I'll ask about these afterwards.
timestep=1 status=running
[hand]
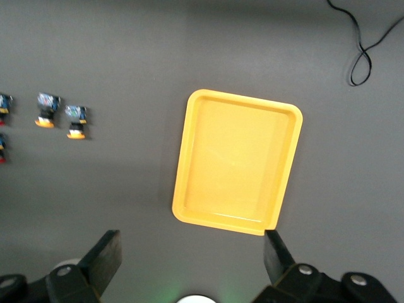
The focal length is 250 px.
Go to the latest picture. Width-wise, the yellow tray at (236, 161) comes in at 26.8 cm.
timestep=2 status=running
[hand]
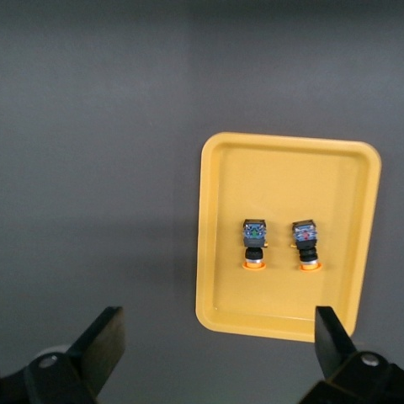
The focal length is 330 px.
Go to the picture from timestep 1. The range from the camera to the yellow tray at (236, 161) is 60.9 cm.
